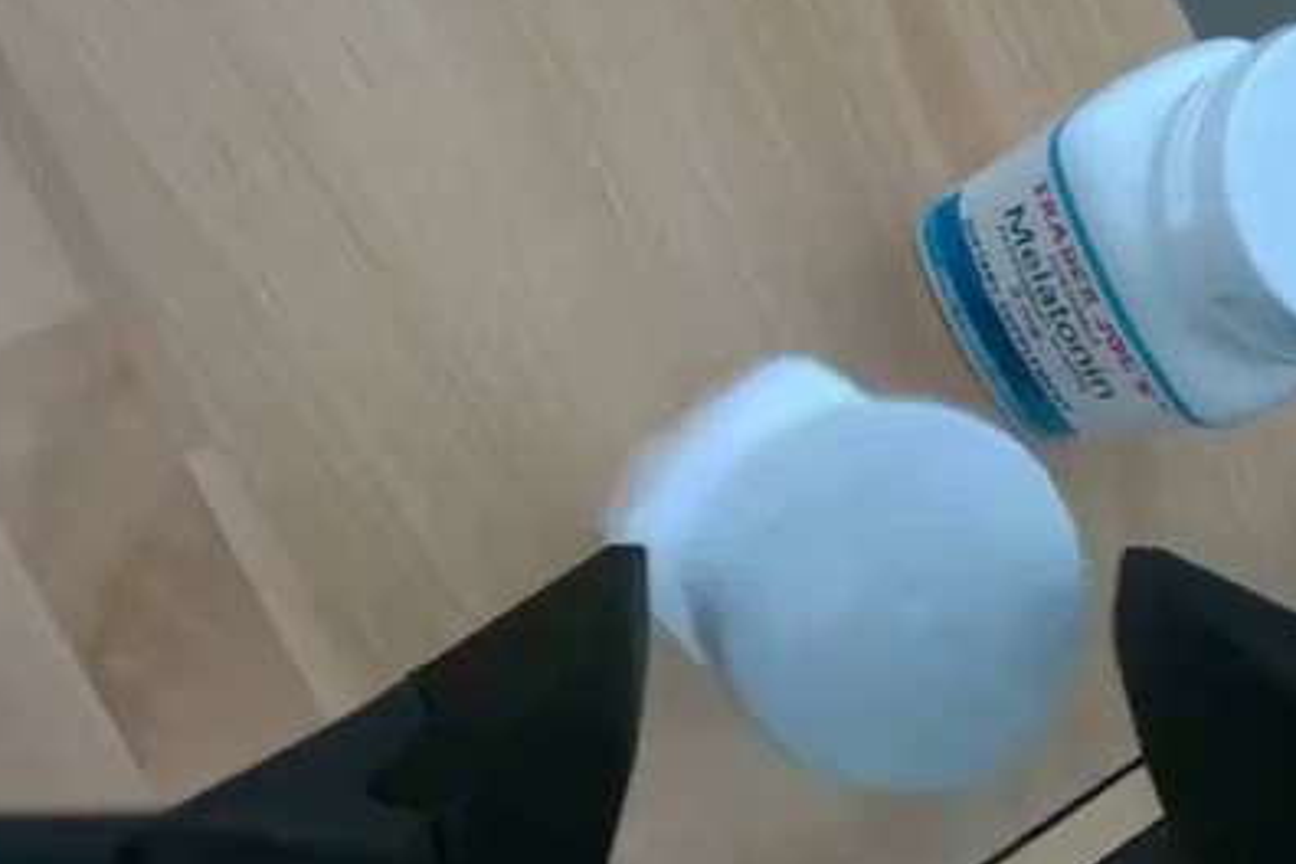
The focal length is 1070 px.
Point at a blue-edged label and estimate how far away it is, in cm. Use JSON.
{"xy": [1035, 312], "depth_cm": 16.4}
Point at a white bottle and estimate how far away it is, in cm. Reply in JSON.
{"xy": [1232, 230], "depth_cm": 11.7}
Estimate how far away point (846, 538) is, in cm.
9.6
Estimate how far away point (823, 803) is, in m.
0.18
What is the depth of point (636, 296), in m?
0.18
